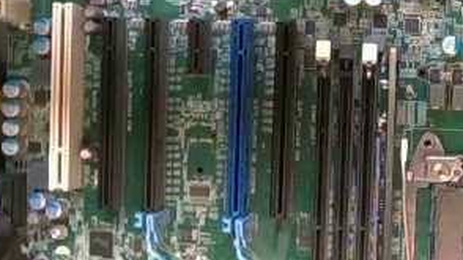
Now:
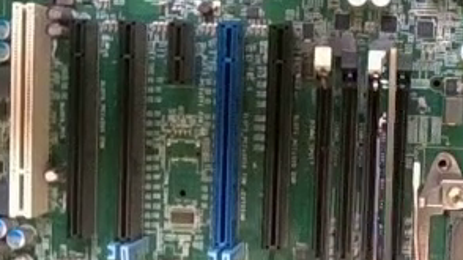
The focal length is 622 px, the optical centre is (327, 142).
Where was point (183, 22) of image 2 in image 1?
[201, 20]
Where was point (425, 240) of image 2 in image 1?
[413, 209]
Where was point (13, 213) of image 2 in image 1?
[52, 186]
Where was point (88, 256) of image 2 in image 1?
[116, 225]
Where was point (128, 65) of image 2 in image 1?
[153, 57]
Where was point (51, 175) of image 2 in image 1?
[85, 153]
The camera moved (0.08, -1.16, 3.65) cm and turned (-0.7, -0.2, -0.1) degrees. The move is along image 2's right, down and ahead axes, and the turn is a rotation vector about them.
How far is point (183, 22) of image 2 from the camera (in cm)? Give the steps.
Same point in image 1: (201, 20)
Lens distortion: small
Without the rotation = (201, 20) rotated by (0.7, 0.2, 0.1) degrees = (203, 12)
Parallax in x = 203 - 183 = 20 px
Pixels from centre = 203 - 327 = -124 px
Depth = (focal length · move right - pixels from centre · move ahead) / parallax = (622 · 0.08 - (-124) · 3.65) / 20 = (49.76 - (-452.6)) / 20 = 502.36 / 20 = 25.1 cm
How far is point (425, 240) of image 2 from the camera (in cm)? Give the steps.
Same point in image 1: (413, 209)
Lens distortion: small
Without the rotation = (413, 209) rotated by (0.7, 0.2, 0.1) degrees = (415, 202)
Parallax in y = 202 - 240 = -38 px
Pixels from centre = 202 - 142 = 60 px
Depth = (focal length · move down - pixels from centre · move ahead) / parallax = (622 · (-1.16) - 60 · 3.65) / (-38) = (-721.52 - 219) / (-38) = -940.52 / (-38) = 24.8 cm
